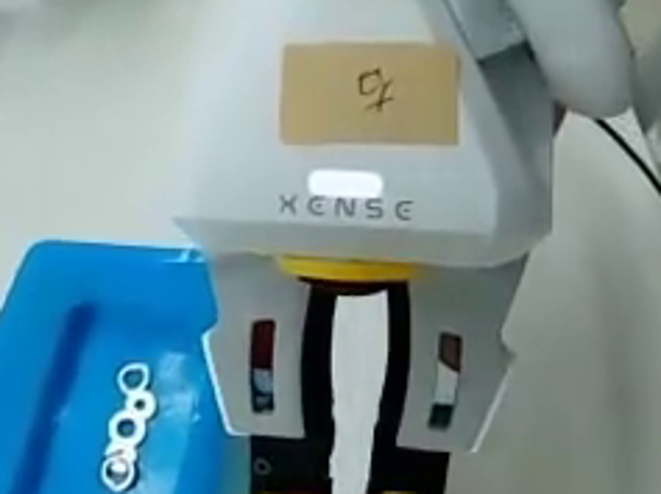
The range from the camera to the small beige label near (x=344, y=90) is 8.2 cm.
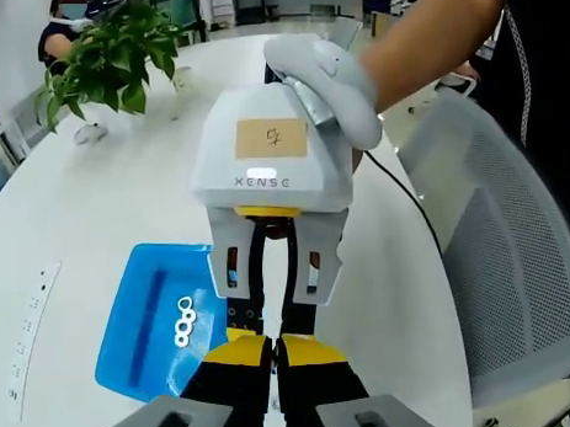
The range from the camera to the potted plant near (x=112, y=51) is 36.5 cm.
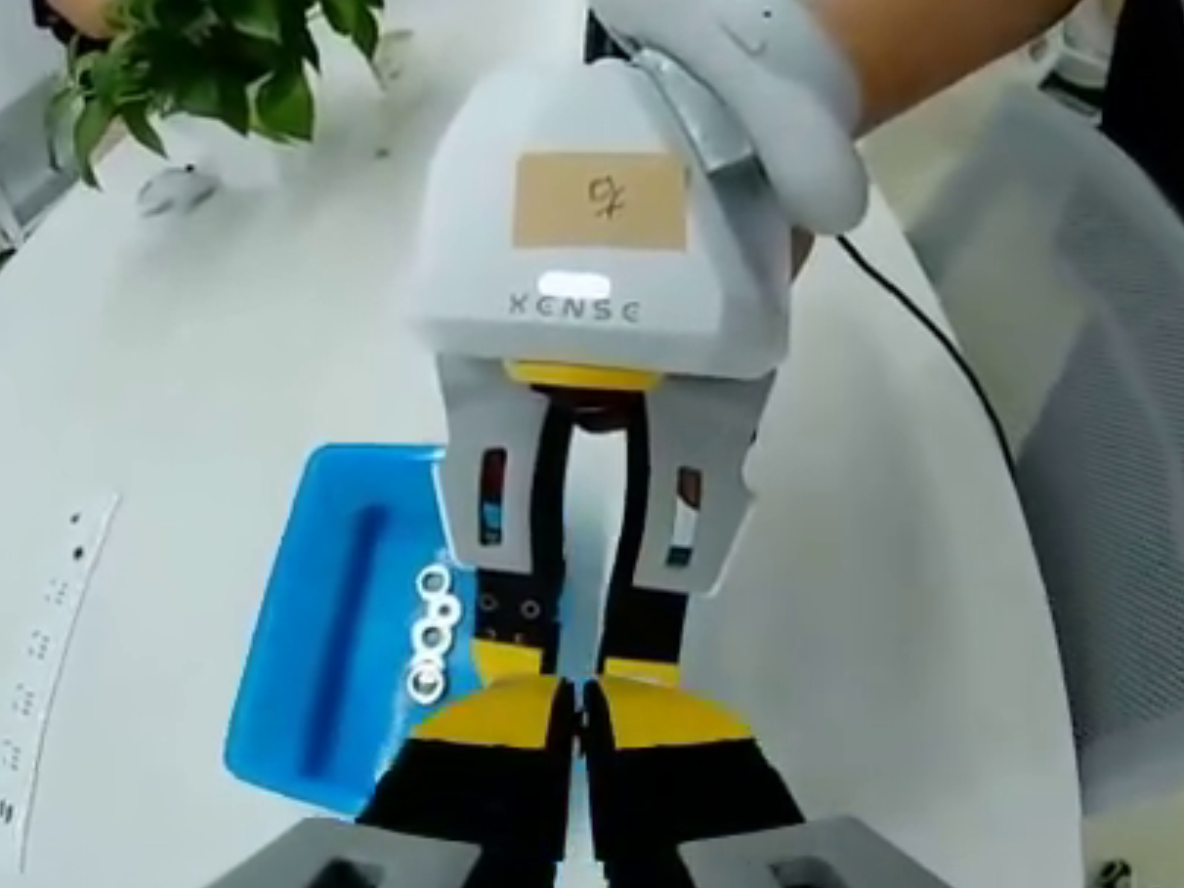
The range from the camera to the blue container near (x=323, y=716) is 24.7 cm.
